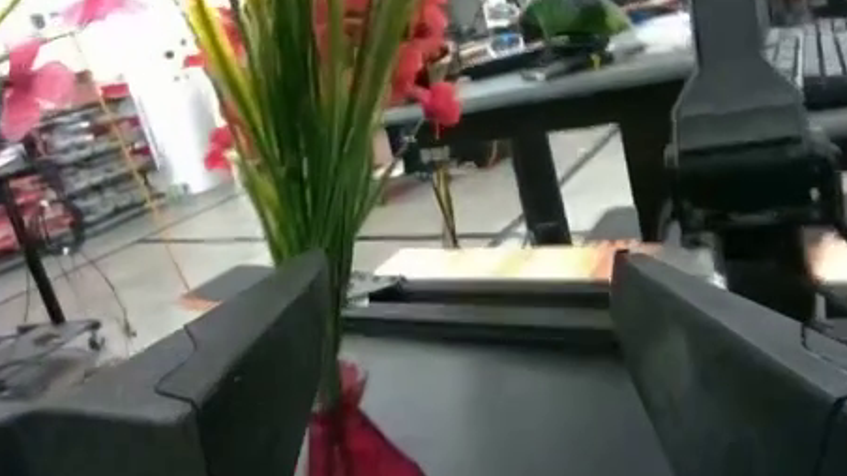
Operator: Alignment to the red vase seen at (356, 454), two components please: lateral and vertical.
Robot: 1.5 inches to the left; 6.3 inches down
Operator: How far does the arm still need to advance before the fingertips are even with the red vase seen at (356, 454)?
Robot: 4.6 inches
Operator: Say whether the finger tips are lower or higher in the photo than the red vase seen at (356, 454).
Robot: higher
